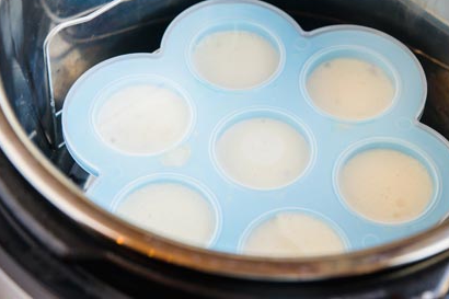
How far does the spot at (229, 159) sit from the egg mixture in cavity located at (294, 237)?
approx 5.7 cm
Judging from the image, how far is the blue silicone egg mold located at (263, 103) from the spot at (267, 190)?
Straight line: 5.6 cm.
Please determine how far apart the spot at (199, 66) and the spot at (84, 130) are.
About 7.7 cm apart.
